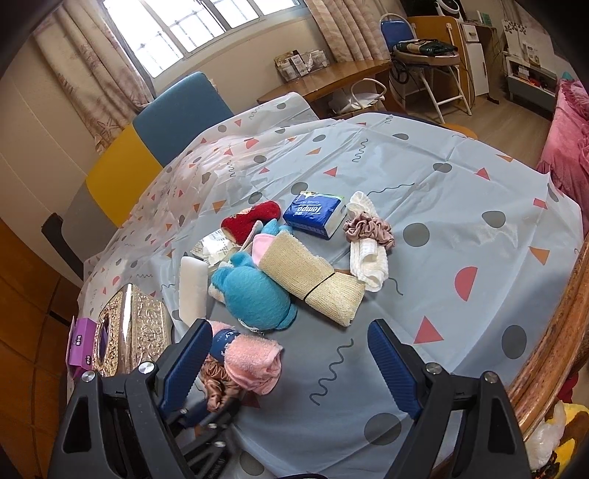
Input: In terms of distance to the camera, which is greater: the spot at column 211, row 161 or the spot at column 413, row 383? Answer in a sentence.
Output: Seen from the camera, of the spot at column 211, row 161 and the spot at column 413, row 383 the further one is the spot at column 211, row 161.
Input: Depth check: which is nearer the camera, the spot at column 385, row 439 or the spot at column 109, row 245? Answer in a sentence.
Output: Between the spot at column 385, row 439 and the spot at column 109, row 245, the lens is nearest to the spot at column 385, row 439.
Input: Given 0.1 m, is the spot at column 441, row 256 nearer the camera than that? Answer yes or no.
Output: no
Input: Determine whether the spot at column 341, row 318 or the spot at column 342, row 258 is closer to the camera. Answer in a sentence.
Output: In this photo, of the spot at column 341, row 318 and the spot at column 342, row 258, the one closer to the camera is the spot at column 341, row 318.
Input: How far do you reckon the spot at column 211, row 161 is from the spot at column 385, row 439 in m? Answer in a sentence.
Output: The direct distance between the spot at column 211, row 161 and the spot at column 385, row 439 works out to 0.608 m.
